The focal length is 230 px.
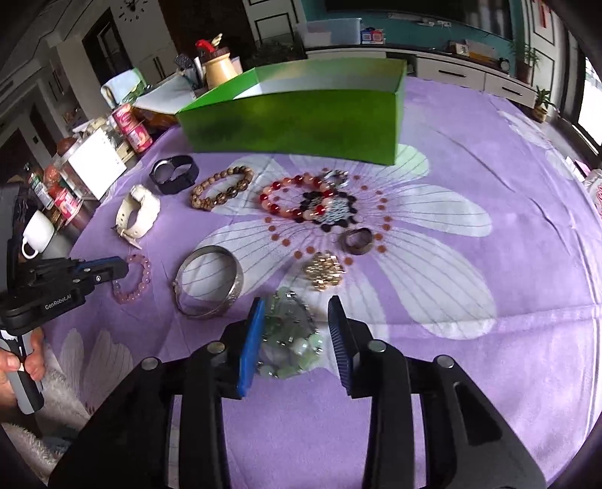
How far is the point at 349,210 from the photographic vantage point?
0.575ft

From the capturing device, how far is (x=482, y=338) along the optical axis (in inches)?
3.77

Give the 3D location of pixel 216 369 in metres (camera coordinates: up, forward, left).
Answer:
(-0.043, 0.068, 0.028)

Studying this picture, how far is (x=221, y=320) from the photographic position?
0.462 feet

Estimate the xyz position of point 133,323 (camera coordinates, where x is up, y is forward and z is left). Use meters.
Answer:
(-0.066, 0.151, 0.138)

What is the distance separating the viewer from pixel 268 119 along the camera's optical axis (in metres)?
0.209

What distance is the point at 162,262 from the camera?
184mm

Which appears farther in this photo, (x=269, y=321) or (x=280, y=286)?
(x=280, y=286)

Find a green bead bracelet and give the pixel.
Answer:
(290, 339)

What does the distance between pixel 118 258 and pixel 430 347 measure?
0.902 feet

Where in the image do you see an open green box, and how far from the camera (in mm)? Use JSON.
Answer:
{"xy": [301, 120], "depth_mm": 197}

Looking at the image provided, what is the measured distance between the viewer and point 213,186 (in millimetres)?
237

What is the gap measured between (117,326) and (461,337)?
10.29 inches

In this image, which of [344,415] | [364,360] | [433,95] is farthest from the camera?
[433,95]

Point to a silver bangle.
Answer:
[209,282]

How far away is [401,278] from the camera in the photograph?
134mm

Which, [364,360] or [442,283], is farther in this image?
[442,283]

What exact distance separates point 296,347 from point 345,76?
384 mm

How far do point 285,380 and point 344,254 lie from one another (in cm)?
8.9

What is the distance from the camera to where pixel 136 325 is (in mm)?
149
